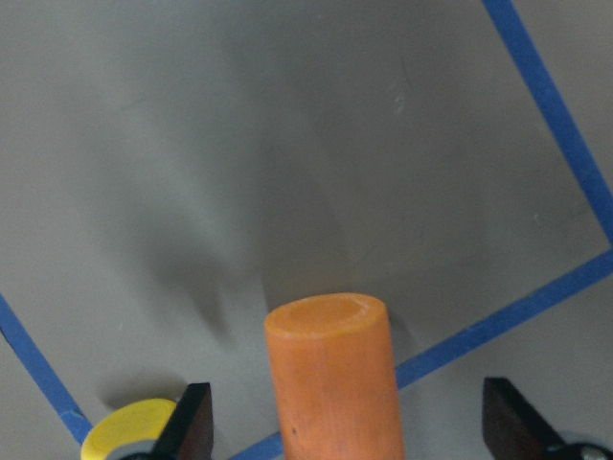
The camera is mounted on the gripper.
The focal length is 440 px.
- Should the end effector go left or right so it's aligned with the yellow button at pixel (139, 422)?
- left
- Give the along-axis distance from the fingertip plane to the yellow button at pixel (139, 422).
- 0.6 inches
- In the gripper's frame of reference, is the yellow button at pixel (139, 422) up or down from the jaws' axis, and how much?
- 0.8 inches down
